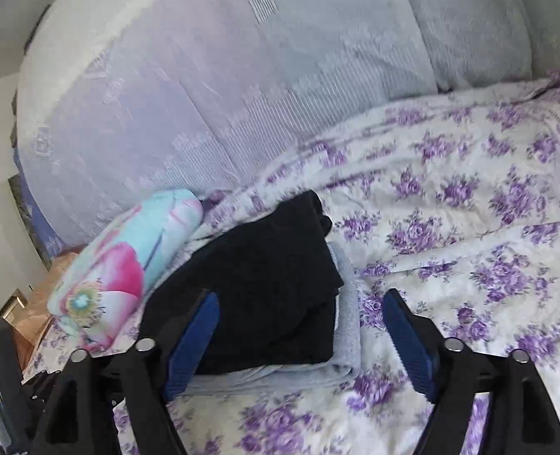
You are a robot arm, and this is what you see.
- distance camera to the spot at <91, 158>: 25.2 in.
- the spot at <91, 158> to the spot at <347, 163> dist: 30.2 in.
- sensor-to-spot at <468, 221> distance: 10.2 in.
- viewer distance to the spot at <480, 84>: 11.8 in.
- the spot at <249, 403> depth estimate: 8.0 in.
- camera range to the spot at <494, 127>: 10.1 in.
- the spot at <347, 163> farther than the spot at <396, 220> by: 2.0 in.
